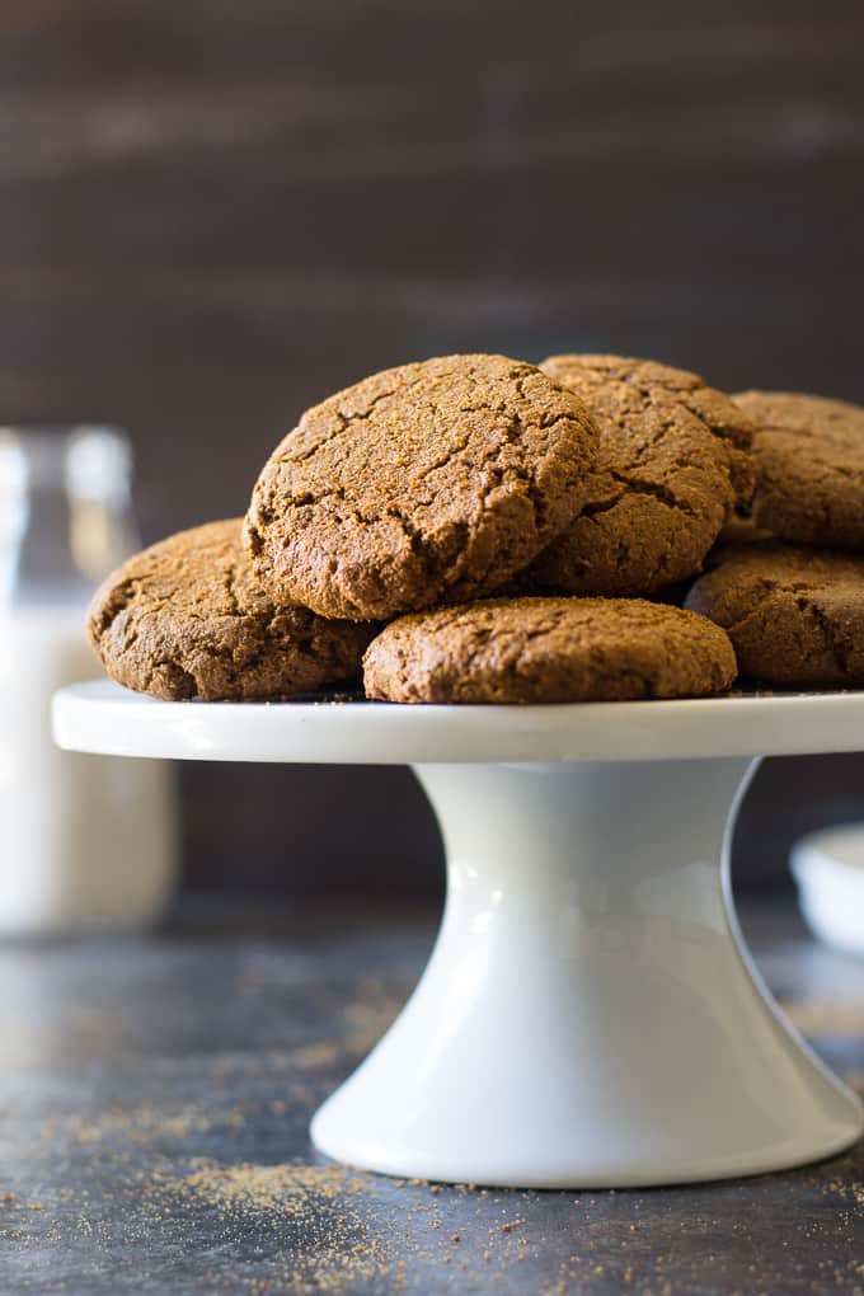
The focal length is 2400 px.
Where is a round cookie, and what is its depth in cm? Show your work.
Position in the image: (546, 653)
Edges: (362, 658), (731, 648)
Size in pixels = sqrt((731 - 362)^2 + (658 - 648)^2) = 369 px
Physical size ≈ 7.9 cm
Depth = focal length * physical size / size in pixels = 2400 * 7.9 / 369 = 51.4 cm
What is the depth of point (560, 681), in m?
0.51
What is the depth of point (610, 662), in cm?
51.0
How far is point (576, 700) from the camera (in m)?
0.51
